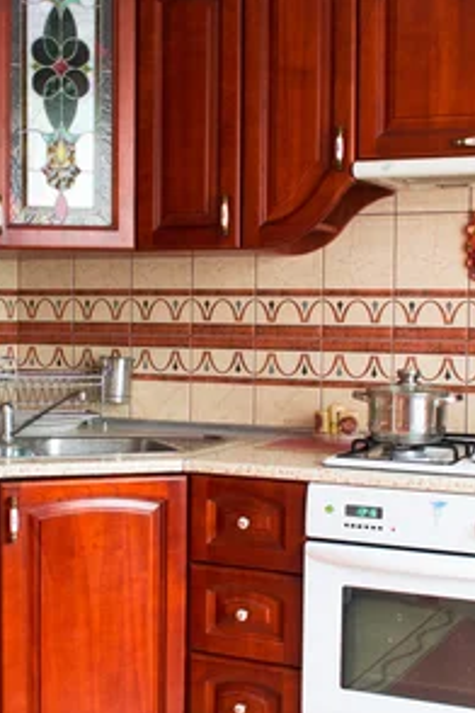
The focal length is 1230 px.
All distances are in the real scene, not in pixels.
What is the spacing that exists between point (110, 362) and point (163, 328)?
19 centimetres

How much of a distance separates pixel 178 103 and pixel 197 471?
0.98 metres

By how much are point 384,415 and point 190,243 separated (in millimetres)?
700

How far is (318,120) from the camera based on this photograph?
3080 mm

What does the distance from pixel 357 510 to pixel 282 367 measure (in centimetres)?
81

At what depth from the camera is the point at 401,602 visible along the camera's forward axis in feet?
9.09

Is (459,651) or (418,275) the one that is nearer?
(459,651)

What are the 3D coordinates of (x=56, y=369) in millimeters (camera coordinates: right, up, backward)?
(-558, -41, -3798)

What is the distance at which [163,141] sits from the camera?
10.7 feet

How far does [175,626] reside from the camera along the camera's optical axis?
299 cm

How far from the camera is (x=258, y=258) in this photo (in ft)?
11.6

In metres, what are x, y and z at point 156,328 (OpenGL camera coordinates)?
(-0.24, 0.08, -3.68)

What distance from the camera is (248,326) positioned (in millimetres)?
3552

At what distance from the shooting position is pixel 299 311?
349cm

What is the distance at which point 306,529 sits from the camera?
285cm

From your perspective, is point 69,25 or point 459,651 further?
point 69,25

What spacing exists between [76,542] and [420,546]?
804 millimetres

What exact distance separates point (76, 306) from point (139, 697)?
1302 mm

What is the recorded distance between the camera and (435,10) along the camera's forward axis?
2963 millimetres

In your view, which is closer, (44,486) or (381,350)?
(44,486)

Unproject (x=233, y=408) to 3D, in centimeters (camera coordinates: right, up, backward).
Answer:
(-1, -15, -358)
